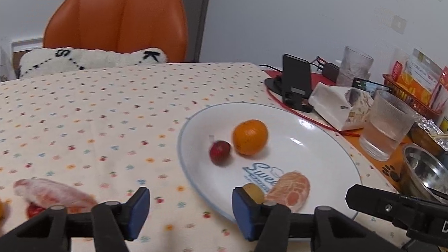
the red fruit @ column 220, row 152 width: 1 in
